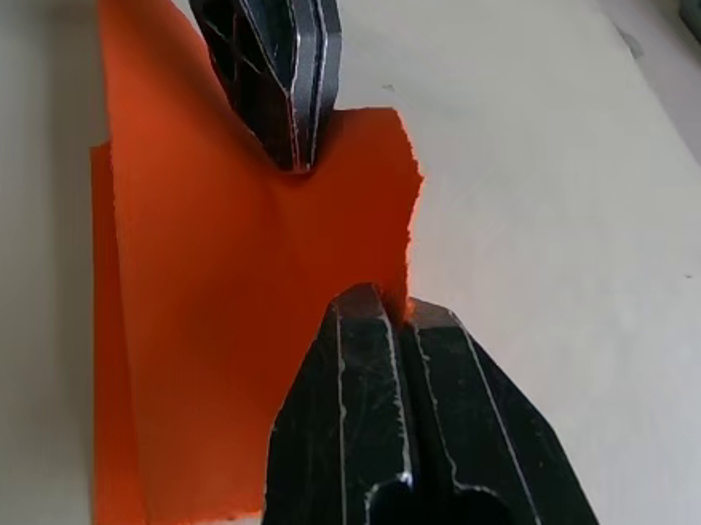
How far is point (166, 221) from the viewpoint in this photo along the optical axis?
12.6 cm

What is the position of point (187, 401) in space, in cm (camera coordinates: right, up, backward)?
(-2.8, -2.4, -10.8)

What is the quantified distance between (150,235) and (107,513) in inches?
1.99

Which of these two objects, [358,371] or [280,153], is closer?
[358,371]

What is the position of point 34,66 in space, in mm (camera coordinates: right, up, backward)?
(-70, 43, -134)

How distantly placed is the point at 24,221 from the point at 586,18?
0.939 feet

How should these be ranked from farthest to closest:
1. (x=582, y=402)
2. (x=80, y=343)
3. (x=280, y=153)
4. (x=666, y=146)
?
(x=666, y=146) → (x=582, y=402) → (x=280, y=153) → (x=80, y=343)

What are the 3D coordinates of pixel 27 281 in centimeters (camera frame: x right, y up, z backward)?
(-5.8, -0.3, -11.1)

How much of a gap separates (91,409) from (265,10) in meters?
0.082

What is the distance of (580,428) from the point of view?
6.48 inches

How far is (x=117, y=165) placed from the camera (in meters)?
0.126

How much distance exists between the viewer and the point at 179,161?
0.134 meters

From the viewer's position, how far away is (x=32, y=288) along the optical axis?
0.110m

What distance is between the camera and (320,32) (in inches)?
5.03

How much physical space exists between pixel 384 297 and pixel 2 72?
0.315 feet

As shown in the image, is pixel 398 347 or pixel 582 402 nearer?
pixel 398 347

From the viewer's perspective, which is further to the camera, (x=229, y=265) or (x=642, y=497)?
(x=642, y=497)

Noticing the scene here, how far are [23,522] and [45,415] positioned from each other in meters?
0.016

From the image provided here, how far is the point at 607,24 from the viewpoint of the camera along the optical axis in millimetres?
317

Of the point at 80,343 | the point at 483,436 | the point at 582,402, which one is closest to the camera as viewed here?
the point at 483,436

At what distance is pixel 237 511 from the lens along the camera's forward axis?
104 mm

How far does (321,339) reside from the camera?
0.256 feet

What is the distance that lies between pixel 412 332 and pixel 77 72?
0.106 meters
